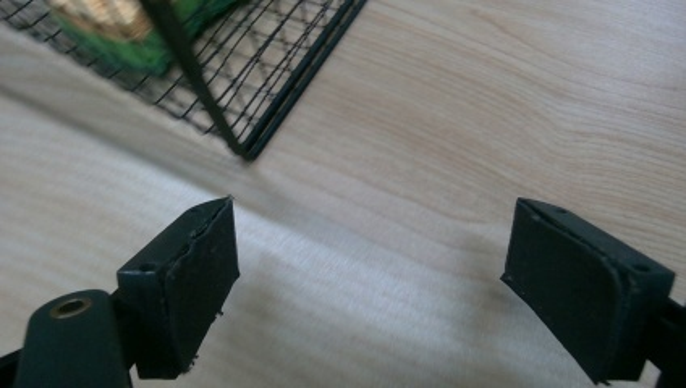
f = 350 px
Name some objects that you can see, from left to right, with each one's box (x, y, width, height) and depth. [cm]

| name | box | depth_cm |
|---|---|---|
| black wire basket | [0, 0, 366, 160] | 14.6 |
| green and beige object | [47, 0, 189, 74] | 12.4 |

